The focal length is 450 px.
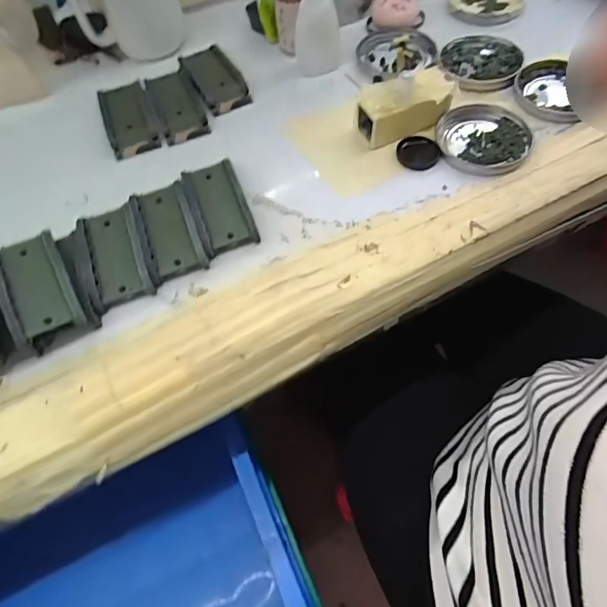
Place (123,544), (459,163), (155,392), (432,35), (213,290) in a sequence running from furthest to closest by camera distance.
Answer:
1. (432,35)
2. (123,544)
3. (459,163)
4. (213,290)
5. (155,392)

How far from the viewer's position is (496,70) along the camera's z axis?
0.434 meters

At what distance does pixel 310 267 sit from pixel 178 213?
11.6cm

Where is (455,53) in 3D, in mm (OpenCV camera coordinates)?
(154, -253, 455)

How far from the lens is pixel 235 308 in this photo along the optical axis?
31.9 centimetres

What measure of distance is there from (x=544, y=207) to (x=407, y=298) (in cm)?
13.4

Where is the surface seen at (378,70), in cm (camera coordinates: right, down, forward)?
(7.5, -23.3, 44.8)

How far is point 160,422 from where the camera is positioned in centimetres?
29.3

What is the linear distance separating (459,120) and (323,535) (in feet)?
2.752

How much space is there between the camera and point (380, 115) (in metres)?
0.372

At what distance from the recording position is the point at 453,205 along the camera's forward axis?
0.356 m

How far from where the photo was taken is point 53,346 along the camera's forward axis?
320 mm

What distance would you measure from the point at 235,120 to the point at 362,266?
207mm

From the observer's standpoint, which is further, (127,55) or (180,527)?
(127,55)

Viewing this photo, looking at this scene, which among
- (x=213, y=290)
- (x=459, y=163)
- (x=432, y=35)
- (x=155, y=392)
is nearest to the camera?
(x=155, y=392)

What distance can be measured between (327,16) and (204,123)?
160 millimetres

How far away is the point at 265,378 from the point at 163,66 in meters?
0.374

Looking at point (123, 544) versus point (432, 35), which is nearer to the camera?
point (123, 544)

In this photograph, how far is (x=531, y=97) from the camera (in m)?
0.415

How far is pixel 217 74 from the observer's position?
0.443 metres

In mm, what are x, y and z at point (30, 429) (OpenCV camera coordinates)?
(-175, 81, 288)

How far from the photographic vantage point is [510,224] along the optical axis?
0.345m

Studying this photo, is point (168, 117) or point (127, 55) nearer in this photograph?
point (168, 117)
